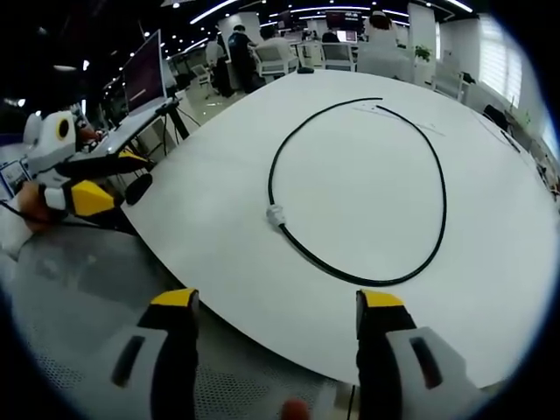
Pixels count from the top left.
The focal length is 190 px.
Can you estimate how far the spot at (306, 311) is from the spot at (311, 112)? Answer in centimeters. Approx. 48.0 cm
Tell me the distance between the camera and the spot at (306, 311). Answer in centimeters. Approx. 18.0 cm
How far is the spot at (311, 112) from where the picture was taken? Answer in centimeters. Approx. 45.9 cm
How far away does the spot at (218, 226) sit from the point where this was shot? Answer in centimeters. Approx. 27.5 cm
how much deeper in the frame is the spot at (276, 156) than the spot at (262, 365)
Answer in centimeters. Approx. 20.0 cm
Between the spot at (225, 186) and the spot at (272, 123), which is nearer the lens? The spot at (225, 186)
